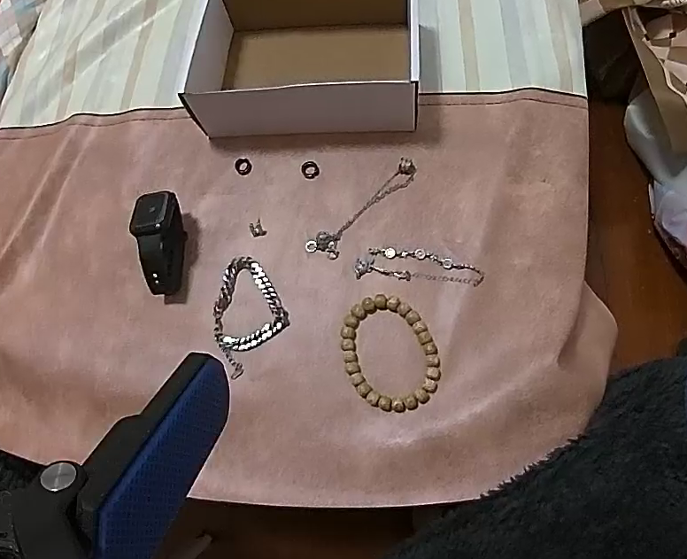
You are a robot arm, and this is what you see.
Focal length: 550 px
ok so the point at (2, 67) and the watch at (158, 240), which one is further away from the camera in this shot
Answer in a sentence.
Between the watch at (158, 240) and the point at (2, 67), the one that lies farther from the camera is the point at (2, 67).
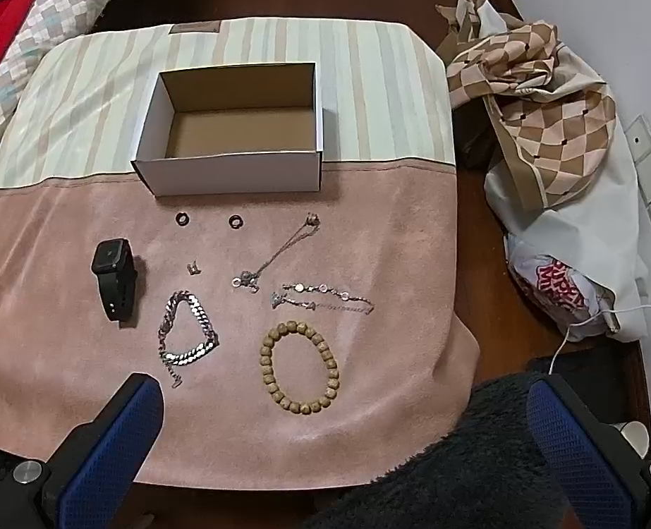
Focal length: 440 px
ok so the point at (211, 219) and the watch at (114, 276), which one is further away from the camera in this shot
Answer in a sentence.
Between the watch at (114, 276) and the point at (211, 219), the one that lies farther from the camera is the point at (211, 219).
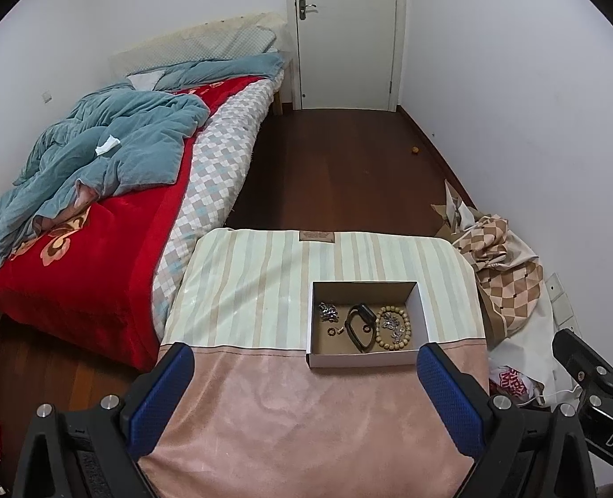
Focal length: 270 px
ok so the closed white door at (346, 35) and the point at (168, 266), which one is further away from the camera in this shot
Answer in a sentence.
Between the point at (168, 266) and the closed white door at (346, 35), the one that lies farther from the camera is the closed white door at (346, 35).
